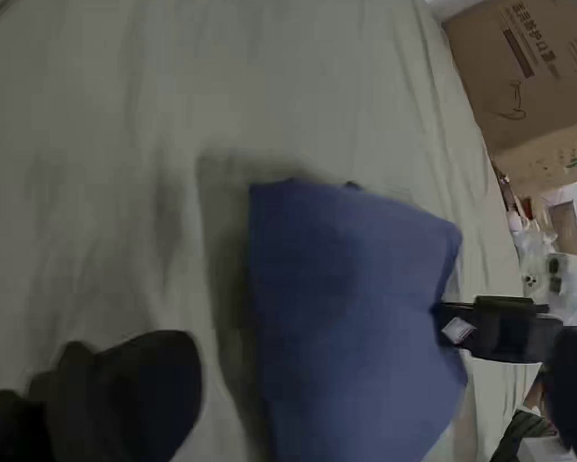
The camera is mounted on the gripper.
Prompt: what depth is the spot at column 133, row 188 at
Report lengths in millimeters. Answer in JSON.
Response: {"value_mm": 125}

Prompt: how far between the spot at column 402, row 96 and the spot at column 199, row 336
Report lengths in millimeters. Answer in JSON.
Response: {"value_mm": 351}

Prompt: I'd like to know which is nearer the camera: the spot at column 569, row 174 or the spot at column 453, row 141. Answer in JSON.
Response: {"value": "spot at column 453, row 141"}

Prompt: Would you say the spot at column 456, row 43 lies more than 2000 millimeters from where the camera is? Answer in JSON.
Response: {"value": false}

